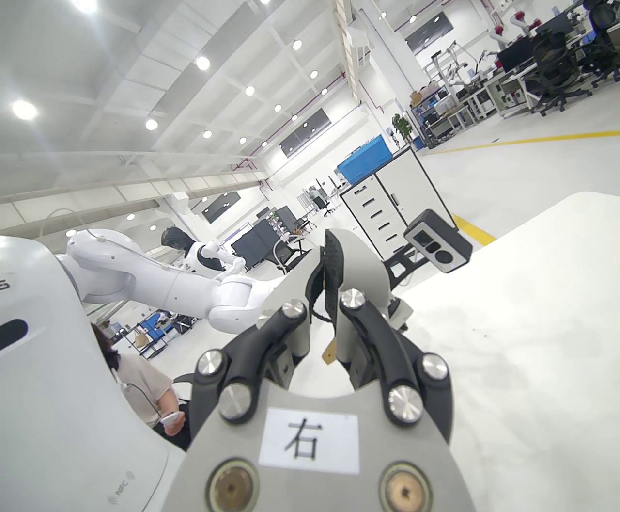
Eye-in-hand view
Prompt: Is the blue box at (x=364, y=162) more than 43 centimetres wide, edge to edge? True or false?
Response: false

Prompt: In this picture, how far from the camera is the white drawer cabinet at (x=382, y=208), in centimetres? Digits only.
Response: 212.7

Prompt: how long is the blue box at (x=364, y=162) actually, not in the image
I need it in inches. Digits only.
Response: 16.1

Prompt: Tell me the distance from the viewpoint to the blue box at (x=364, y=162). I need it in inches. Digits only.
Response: 73.1

